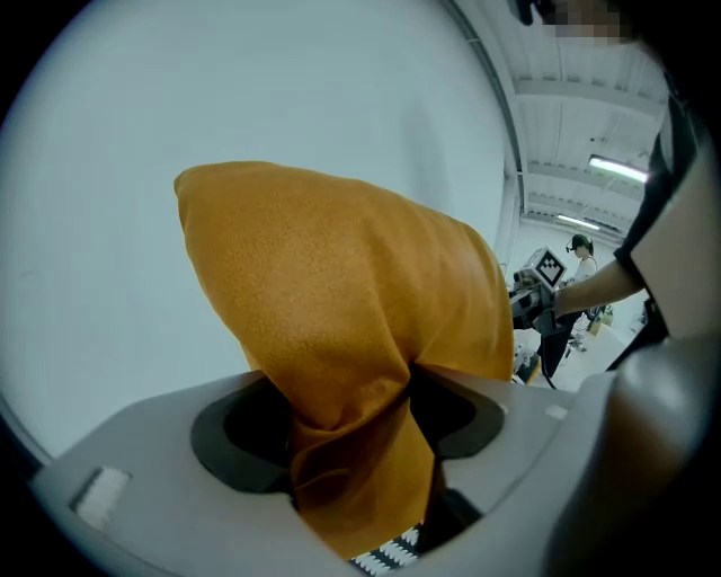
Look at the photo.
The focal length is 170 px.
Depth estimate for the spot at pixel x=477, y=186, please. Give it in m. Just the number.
0.820
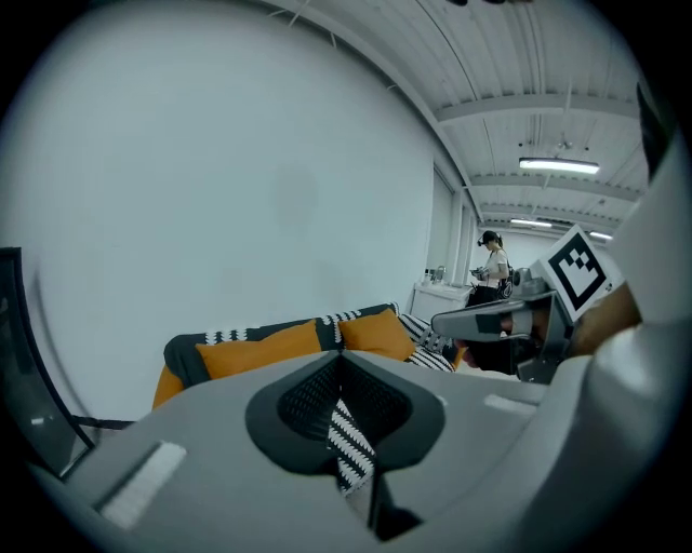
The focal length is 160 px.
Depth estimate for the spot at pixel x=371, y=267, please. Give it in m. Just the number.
1.160
